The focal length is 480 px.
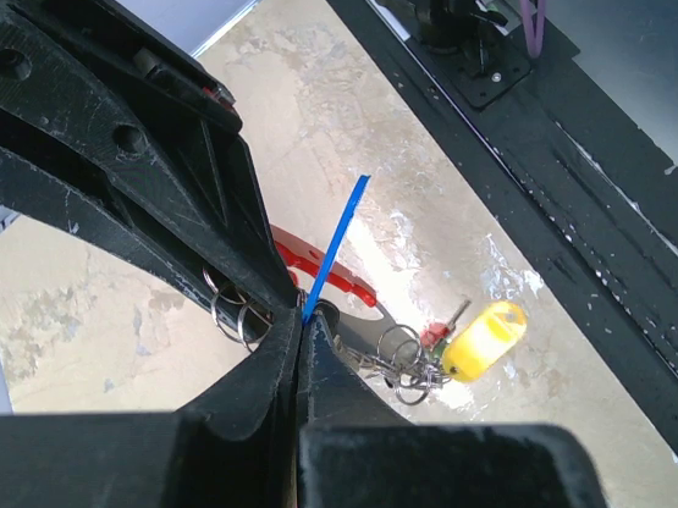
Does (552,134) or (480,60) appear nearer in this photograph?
(552,134)

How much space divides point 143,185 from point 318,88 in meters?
0.489

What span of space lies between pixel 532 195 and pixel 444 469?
19.05 inches

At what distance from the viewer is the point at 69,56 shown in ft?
0.388

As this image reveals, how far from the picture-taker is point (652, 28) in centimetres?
45.2

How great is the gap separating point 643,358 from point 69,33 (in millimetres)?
472

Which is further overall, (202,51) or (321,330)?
(202,51)

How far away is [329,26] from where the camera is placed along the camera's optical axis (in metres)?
0.602

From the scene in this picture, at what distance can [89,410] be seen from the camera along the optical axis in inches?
24.99

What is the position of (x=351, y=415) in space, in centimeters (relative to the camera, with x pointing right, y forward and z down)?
(0.2, 7.6, 2.6)

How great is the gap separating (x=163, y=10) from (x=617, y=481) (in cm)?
76.0

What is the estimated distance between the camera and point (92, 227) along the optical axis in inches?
5.72

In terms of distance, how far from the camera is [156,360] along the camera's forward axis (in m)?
0.607

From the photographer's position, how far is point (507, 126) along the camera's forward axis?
491 millimetres

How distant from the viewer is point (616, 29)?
46.4 cm

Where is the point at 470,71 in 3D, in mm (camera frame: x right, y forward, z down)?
(142, 508, -196)

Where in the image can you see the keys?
(426, 351)

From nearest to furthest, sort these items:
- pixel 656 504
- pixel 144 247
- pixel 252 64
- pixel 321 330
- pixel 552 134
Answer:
1. pixel 321 330
2. pixel 144 247
3. pixel 656 504
4. pixel 552 134
5. pixel 252 64
